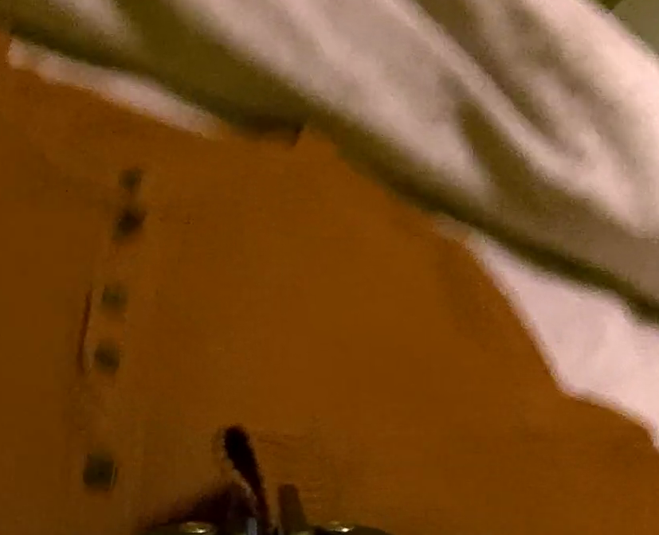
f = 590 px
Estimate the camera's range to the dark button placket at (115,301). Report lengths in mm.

Around 198 millimetres

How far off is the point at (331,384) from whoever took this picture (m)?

Around 0.226 metres

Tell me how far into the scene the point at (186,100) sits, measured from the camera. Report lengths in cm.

Around 31.8 centimetres

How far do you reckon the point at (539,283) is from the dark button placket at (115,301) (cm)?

Around 31.6 centimetres

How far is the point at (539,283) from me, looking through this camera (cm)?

Around 41.6 centimetres

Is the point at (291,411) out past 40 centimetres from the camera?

No

